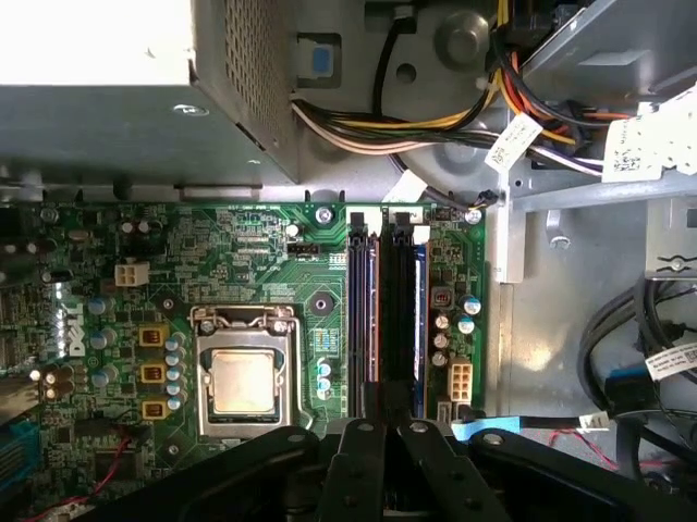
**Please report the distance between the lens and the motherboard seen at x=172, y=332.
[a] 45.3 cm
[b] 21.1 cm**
b

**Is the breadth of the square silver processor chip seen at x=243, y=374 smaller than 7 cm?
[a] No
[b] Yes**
b

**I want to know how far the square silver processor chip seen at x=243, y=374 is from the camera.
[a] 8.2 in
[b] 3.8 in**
a

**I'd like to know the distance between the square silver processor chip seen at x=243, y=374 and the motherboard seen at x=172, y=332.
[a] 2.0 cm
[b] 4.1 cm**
b

